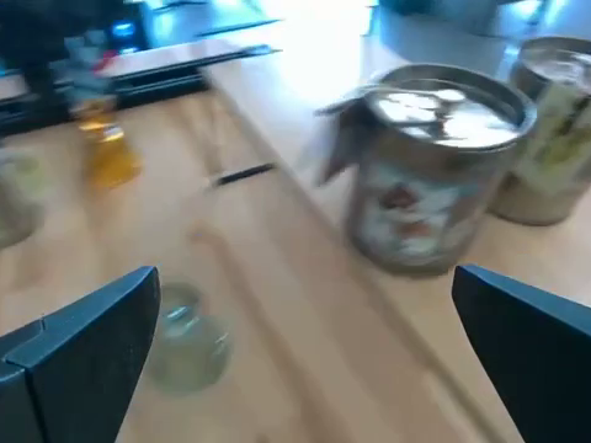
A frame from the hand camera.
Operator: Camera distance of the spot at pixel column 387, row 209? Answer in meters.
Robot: I'd say 0.200 meters.
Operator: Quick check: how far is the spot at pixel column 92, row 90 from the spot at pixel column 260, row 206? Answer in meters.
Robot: Best guess: 0.332 meters.
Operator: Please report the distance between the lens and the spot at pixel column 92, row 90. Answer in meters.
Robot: Maybe 0.580 meters.
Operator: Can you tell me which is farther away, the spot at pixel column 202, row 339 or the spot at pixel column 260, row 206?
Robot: The spot at pixel column 260, row 206 is further.
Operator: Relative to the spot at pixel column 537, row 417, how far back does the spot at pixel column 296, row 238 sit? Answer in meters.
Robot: Approximately 0.358 meters.
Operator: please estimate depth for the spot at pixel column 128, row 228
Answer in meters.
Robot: I'd say 0.439 meters.
